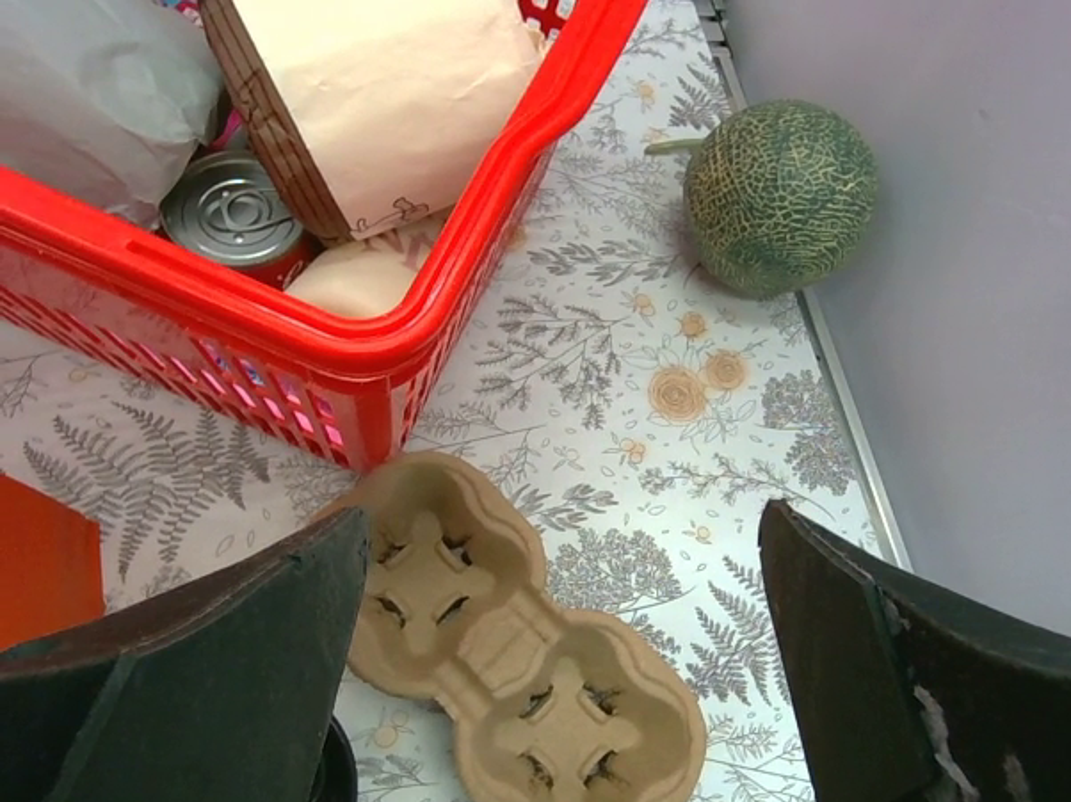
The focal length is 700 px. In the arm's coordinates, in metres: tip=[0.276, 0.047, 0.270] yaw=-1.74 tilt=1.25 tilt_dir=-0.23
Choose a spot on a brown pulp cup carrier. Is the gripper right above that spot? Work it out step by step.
Brown pulp cup carrier: at (579, 729)
Going straight down, the gripper lands at: (493, 625)
Error right in the picture ≈ 0.049 m
Error up in the picture ≈ -0.046 m
Picture right, in the arm's axes = (cos(yaw), sin(yaw)) = (cos(-1.74), sin(-1.74)) = (-0.168, -0.986)
Picture up, in the arm's axes = (-sin(yaw), cos(yaw)) = (0.986, -0.168)
Move = error right * picture right + error up * picture up = 0.049 * (-0.168, -0.986) + (-0.046) * (0.986, -0.168) = (-0.054, -0.041) m
Target = tip + move = (0.276, 0.047) + (-0.054, -0.041) = (0.222, 0.006) m
Distance to move = sqrt((-0.054)^2 + (-0.041)^2) = 0.068 m
Lined up (within 0.02 m)? 0.068 >= 0.02, so no
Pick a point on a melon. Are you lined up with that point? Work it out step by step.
Melon: at (780, 182)
Going straight down, the gripper lands at: (493, 625)
Error right in the picture ≈ 0.149 m
Error up in the picture ≈ 0.247 m
Picture right, in the arm's axes = (cos(yaw), sin(yaw)) = (cos(-1.74), sin(-1.74)) = (-0.168, -0.986)
Picture up, in the arm's axes = (-sin(yaw), cos(yaw)) = (0.986, -0.168)
Move = error right * picture right + error up * picture up = 0.149 * (-0.168, -0.986) + 0.247 * (0.986, -0.168) = (0.219, -0.188) m
Target = tip + move = (0.276, 0.047) + (0.219, -0.188) = (0.495, -0.141) m
Distance to move = sqrt(0.219^2 + (-0.188)^2) = 0.289 m
Lined up (within 0.02 m)? 0.289 >= 0.02, so no
